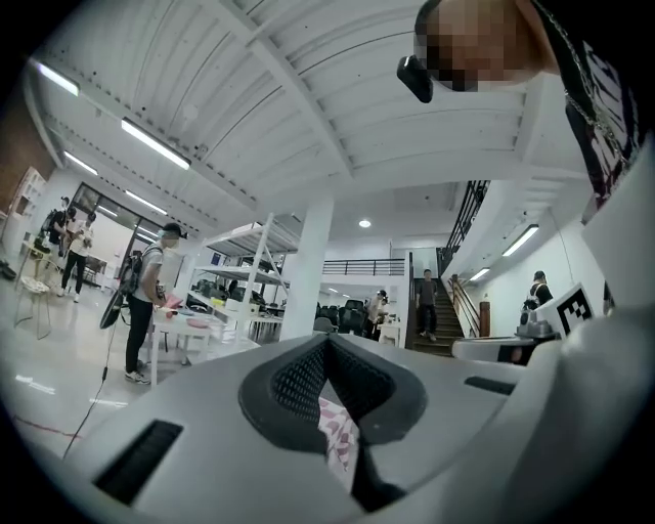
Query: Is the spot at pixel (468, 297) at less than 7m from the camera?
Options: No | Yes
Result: Yes
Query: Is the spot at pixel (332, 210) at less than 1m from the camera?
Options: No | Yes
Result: No
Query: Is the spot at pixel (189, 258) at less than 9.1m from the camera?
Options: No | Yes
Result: Yes
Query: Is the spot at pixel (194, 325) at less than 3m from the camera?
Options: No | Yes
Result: Yes
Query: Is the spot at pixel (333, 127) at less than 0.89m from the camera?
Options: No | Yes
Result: No
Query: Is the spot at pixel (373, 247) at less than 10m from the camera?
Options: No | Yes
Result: Yes
